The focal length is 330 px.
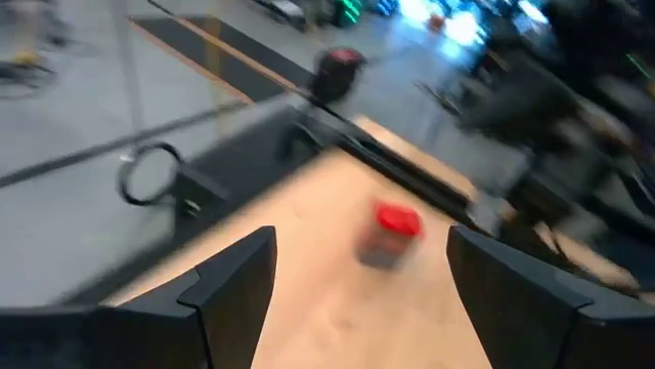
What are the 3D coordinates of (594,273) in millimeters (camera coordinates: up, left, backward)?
(-150, -465, -577)

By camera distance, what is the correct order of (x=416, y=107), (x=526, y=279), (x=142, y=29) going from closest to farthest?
(x=526, y=279) → (x=142, y=29) → (x=416, y=107)

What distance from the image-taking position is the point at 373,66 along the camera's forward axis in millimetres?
3869

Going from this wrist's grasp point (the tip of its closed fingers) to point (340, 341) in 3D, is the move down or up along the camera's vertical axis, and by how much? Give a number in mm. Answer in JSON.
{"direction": "down", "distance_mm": 149}

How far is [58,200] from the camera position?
132.6 centimetres

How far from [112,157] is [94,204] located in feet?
1.077

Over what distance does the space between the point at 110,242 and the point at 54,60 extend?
1543 mm

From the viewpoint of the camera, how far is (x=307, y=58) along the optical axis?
3.457 m

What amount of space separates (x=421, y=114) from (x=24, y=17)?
3134 mm

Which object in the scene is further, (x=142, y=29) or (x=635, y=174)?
(x=142, y=29)

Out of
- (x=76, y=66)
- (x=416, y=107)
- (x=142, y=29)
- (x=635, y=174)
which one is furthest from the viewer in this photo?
(x=416, y=107)

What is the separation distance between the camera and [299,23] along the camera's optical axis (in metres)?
4.206

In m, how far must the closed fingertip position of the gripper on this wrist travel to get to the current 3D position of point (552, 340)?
0.058

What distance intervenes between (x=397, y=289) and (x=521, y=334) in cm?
38.8

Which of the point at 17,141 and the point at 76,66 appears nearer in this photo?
the point at 17,141

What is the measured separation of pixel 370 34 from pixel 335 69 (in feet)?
8.979

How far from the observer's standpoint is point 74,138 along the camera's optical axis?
1.610 m

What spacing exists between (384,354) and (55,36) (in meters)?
2.963

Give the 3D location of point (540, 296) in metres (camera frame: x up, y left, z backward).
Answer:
(-0.022, -0.042, -0.066)

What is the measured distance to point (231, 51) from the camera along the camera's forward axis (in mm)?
3011

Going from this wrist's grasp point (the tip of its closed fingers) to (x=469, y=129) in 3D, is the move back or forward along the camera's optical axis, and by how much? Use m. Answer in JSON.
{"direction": "forward", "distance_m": 0.192}

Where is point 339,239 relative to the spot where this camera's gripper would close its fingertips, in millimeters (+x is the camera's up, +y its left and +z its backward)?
(-55, -3, -369)

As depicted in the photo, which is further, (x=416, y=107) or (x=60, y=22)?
(x=416, y=107)

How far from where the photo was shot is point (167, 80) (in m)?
2.304

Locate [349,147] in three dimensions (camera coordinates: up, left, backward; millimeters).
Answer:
(81, -38, -658)

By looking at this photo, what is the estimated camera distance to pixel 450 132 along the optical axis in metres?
3.115

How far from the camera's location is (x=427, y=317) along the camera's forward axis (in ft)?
1.394
